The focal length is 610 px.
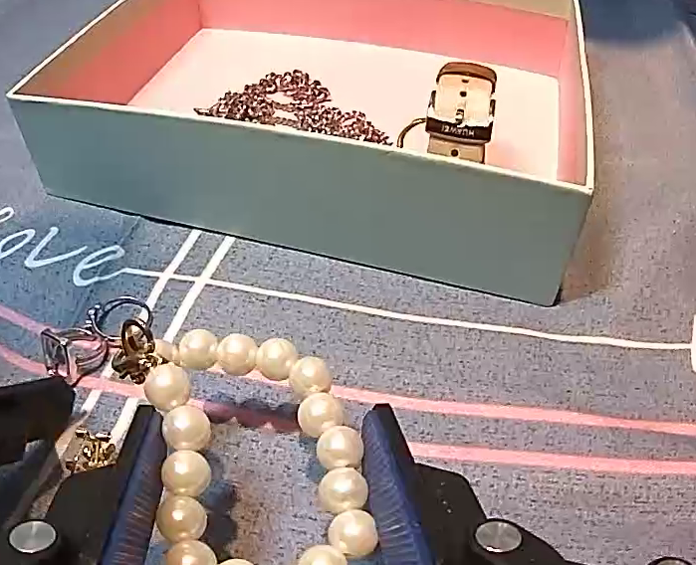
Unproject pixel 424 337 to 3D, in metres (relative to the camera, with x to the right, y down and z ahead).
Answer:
(0.023, 0.016, 0.182)

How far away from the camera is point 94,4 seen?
0.355m

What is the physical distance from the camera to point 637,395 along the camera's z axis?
0.162 metres

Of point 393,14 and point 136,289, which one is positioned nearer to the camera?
point 136,289

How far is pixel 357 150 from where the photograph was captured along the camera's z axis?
0.554 feet

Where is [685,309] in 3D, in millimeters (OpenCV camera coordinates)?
(113, 10, 182)

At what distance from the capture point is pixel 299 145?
0.173m

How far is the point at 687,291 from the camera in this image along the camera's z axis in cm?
18.6

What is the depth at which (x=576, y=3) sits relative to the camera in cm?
23.8

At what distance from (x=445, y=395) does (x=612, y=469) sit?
0.051 m

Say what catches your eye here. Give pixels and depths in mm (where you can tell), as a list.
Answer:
- box (303, 208): 192 mm
- pearl bracelet (253, 467)

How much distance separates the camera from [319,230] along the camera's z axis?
0.647ft

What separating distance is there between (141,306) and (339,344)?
2.58 inches

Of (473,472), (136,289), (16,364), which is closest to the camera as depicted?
(473,472)

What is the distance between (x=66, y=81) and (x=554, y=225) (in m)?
0.191

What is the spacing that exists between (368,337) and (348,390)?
0.020m

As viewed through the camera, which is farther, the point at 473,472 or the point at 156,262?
the point at 156,262

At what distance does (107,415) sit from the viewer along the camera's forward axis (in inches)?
6.36
